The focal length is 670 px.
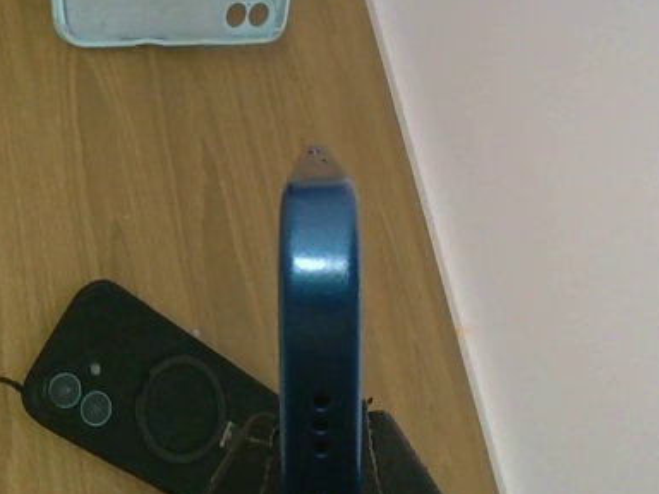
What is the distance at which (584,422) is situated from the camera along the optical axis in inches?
20.84

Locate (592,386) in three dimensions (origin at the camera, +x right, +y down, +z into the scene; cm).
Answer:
(20.2, 10.7, 52.1)

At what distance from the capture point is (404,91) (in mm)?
608

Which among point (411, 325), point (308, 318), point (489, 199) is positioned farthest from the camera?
point (489, 199)

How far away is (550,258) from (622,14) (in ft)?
0.62

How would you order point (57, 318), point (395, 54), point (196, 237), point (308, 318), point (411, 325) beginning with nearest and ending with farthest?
1. point (308, 318)
2. point (57, 318)
3. point (196, 237)
4. point (411, 325)
5. point (395, 54)

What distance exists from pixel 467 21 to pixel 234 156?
0.834 feet

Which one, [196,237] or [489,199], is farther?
[489,199]

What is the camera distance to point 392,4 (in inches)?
23.93

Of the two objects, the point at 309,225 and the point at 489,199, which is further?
the point at 489,199

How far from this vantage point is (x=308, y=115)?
0.49 meters

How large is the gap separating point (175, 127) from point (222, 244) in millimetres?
76

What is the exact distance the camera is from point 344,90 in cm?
53.5

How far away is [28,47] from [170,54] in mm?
92

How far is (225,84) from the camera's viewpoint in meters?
0.44

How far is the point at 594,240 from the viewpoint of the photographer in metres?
0.51

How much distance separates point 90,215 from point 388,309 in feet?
0.79

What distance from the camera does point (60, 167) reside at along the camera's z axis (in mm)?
344

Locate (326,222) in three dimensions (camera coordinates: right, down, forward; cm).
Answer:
(0.0, -0.3, 7.0)

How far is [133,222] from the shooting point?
0.37m

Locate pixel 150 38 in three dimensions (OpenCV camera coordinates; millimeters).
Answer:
(-105, -122, 387)

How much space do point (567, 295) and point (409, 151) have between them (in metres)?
0.18

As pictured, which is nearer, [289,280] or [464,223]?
[289,280]
